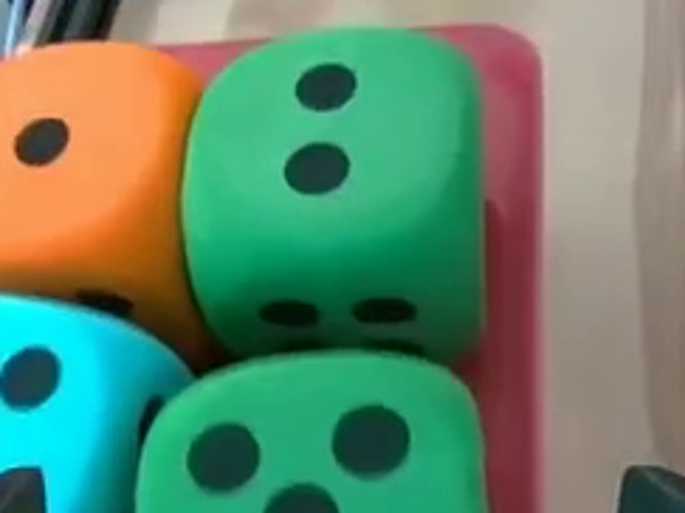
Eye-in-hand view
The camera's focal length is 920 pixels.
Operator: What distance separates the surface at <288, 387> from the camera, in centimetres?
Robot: 20.4 cm
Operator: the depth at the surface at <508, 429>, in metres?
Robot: 0.253 m
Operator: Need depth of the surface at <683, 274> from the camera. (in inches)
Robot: 11.6 in
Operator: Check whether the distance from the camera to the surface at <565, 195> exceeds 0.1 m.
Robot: yes
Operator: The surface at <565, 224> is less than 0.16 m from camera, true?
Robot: no
